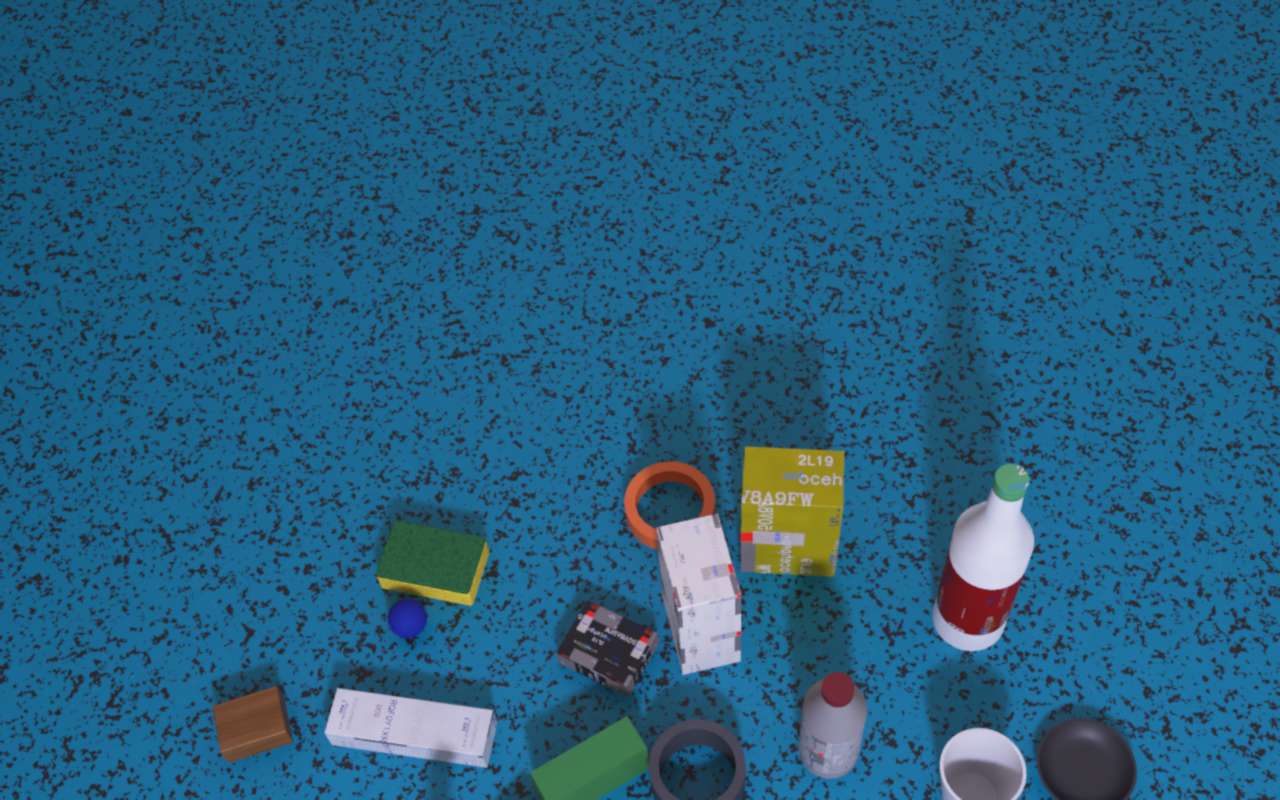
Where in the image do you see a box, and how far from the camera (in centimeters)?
(700,593), 147.5 centimeters

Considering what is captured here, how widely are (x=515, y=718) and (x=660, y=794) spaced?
187 mm

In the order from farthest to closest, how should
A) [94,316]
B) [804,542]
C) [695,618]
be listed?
[94,316] > [804,542] > [695,618]

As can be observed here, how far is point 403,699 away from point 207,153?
856mm

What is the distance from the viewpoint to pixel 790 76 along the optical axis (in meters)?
2.056

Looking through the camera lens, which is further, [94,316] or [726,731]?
[94,316]

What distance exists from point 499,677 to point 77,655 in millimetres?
462

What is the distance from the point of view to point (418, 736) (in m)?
1.547

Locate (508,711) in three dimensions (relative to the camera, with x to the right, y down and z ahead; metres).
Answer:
(-0.137, 0.325, 1.595)

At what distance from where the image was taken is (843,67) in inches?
81.08

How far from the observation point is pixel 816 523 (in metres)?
1.558

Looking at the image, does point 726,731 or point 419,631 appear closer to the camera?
point 726,731

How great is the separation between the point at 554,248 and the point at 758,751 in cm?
69.5

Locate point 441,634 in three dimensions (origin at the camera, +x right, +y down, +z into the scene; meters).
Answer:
(-0.214, 0.252, 1.646)

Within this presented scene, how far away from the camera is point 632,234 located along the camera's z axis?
1925 millimetres

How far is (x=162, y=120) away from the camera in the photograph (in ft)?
6.797

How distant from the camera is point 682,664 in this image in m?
1.583

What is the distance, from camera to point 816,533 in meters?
1.576
